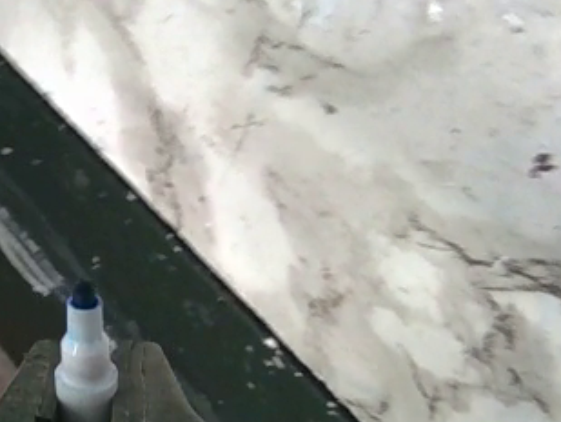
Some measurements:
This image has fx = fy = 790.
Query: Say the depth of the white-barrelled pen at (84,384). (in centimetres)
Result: Around 10.8 centimetres
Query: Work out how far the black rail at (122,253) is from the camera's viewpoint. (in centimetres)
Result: Around 27.4 centimetres
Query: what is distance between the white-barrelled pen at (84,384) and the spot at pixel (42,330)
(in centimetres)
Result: Around 22.0 centimetres
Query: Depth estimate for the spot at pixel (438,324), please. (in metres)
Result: Around 0.208 metres
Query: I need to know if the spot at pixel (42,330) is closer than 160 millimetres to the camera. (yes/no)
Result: No
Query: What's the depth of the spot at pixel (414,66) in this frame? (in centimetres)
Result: Around 19.3 centimetres
